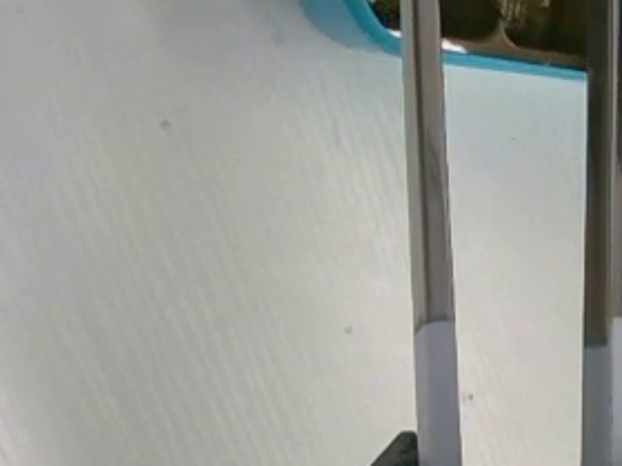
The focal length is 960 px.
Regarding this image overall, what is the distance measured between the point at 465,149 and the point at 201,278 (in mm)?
97

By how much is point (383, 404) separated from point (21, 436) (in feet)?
0.369

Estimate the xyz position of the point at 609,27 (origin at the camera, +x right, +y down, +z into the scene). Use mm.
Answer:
(41, -28, 129)

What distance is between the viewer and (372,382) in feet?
1.093

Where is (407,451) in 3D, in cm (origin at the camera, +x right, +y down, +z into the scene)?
(1.3, 2.9, 12.8)

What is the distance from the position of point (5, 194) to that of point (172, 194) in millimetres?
45

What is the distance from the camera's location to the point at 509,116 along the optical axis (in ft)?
1.095

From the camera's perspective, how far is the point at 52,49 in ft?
0.977

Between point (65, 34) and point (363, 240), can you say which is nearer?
point (65, 34)

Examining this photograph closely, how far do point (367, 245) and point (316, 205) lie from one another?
0.022 m

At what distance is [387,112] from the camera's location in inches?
12.73

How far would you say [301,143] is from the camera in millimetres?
318

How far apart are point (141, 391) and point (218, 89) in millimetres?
96

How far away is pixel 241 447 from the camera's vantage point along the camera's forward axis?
325mm

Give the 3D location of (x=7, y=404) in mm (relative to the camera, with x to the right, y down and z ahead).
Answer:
(-87, 52, 307)

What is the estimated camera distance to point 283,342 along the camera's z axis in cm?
32.4

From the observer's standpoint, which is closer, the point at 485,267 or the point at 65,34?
the point at 65,34

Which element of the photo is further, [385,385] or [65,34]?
[385,385]

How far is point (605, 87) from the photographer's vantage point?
128 millimetres

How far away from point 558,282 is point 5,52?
191mm

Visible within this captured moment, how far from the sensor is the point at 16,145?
299mm
